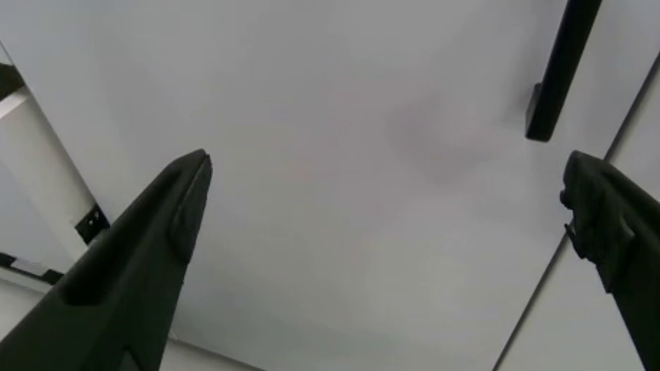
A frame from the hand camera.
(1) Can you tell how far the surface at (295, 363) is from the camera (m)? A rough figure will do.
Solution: 0.55 m
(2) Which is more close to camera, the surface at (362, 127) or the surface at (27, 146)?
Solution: the surface at (362, 127)
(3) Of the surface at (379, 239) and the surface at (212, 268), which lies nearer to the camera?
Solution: the surface at (379, 239)
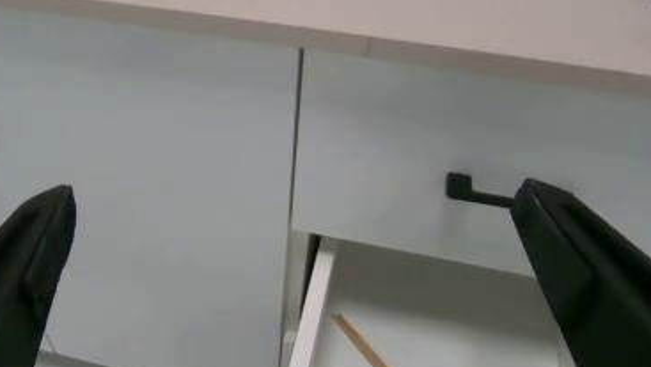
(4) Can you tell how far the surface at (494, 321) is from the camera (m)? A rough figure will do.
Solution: 0.75 m
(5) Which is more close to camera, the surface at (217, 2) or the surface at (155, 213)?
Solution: the surface at (217, 2)
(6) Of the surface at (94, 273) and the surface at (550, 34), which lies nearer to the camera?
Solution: the surface at (550, 34)
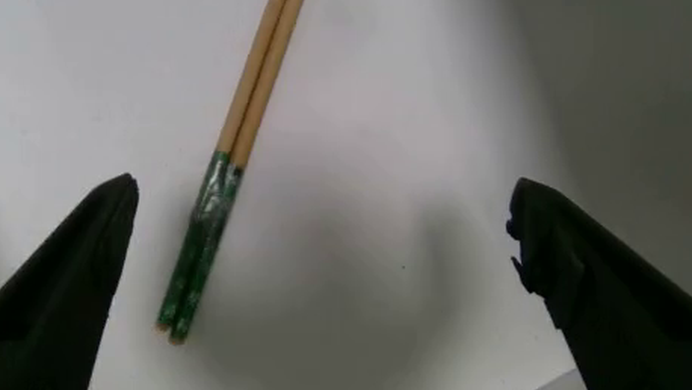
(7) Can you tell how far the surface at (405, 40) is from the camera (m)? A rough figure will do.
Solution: 0.20 m
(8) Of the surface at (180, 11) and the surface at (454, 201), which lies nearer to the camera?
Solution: the surface at (180, 11)
